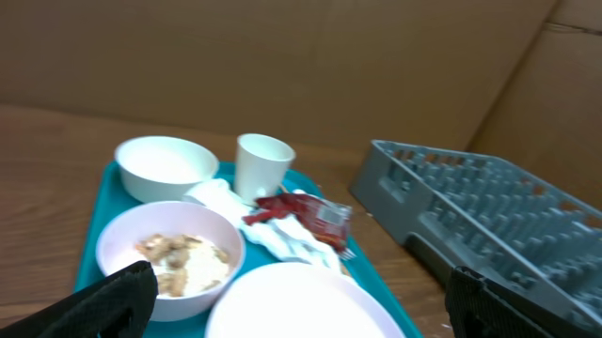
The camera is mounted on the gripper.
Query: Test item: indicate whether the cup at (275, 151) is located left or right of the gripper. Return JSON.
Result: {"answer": "left"}
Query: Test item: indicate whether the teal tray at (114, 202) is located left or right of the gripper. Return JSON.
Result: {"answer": "left"}
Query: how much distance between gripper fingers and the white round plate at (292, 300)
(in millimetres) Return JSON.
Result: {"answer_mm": 239}
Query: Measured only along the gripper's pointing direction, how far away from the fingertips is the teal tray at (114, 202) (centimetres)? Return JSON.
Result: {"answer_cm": 22.7}
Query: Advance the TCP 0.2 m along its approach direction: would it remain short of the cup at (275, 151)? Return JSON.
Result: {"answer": true}
